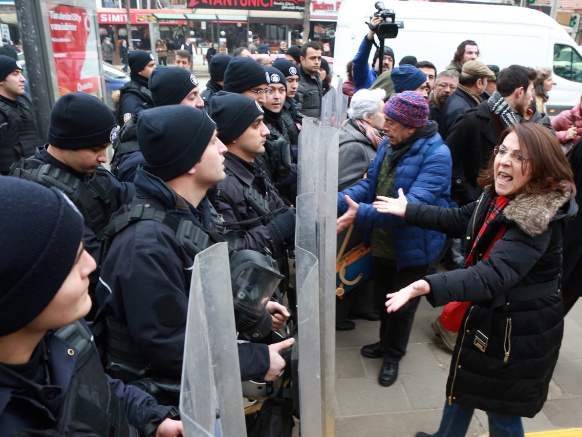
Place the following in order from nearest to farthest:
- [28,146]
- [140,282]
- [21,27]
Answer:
[140,282] < [21,27] < [28,146]

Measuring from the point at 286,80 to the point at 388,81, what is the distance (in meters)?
1.21

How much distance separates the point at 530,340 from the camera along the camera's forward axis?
2.17 metres

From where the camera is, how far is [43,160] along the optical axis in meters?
2.44

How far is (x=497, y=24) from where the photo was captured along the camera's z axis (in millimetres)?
9336

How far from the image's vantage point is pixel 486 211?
2.30m

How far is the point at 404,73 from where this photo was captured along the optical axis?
164 inches

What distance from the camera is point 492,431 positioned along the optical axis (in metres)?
2.42

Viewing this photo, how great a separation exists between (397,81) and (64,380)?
3.75m

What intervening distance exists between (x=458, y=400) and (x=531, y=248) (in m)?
0.83

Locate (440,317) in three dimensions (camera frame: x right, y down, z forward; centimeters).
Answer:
(79, 52, 257)

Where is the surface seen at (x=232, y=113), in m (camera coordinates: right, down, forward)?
(-0.33, -0.59, 2.73)

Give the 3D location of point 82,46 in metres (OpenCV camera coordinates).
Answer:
(-2.05, -1.68, 4.72)

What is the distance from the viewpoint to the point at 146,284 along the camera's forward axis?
1.58 meters

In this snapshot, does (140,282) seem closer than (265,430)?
Yes

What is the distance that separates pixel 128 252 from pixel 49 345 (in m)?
0.51

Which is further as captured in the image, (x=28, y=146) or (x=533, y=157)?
(x=28, y=146)

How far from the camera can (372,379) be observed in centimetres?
344

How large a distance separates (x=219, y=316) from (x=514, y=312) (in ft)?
4.83

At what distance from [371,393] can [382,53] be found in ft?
12.1

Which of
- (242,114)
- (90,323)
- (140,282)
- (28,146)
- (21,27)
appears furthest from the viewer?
(28,146)

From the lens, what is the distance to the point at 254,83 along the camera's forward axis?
3.80 m

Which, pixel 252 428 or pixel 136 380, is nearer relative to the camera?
pixel 136 380
